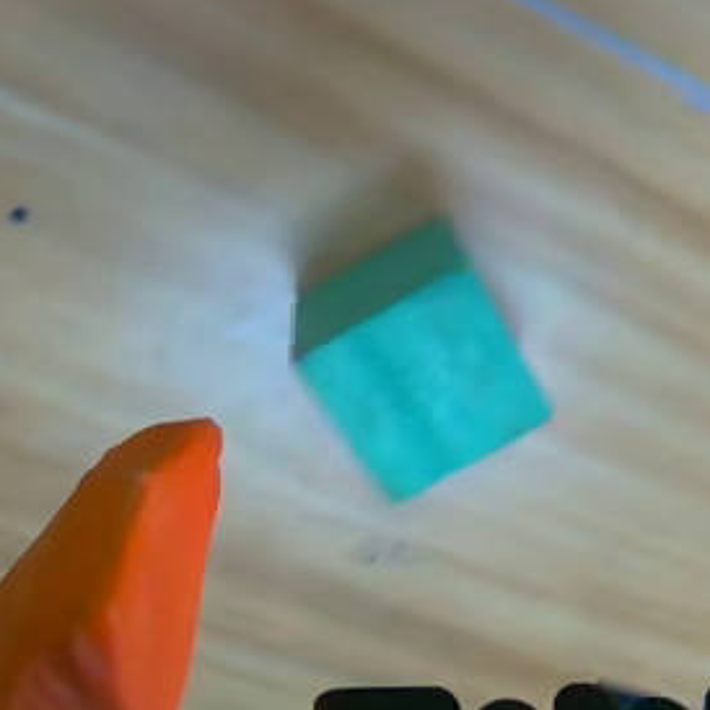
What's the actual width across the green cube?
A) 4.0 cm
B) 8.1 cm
A
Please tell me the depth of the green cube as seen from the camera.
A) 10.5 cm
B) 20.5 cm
B
